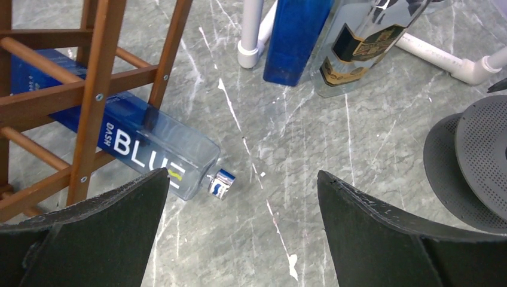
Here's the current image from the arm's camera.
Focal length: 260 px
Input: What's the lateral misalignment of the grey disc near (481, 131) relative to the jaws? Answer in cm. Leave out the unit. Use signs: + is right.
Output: 33.0
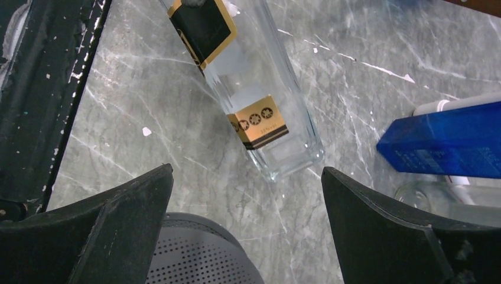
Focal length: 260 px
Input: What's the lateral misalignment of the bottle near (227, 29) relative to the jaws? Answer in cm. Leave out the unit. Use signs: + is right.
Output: -1.4
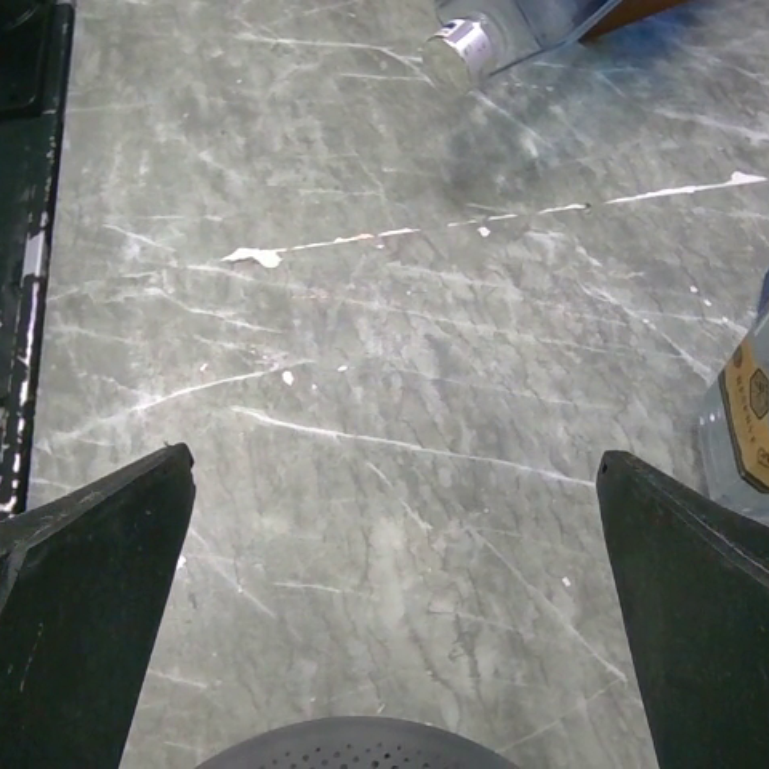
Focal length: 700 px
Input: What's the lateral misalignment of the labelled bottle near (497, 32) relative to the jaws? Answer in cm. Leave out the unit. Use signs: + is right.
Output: 4.6
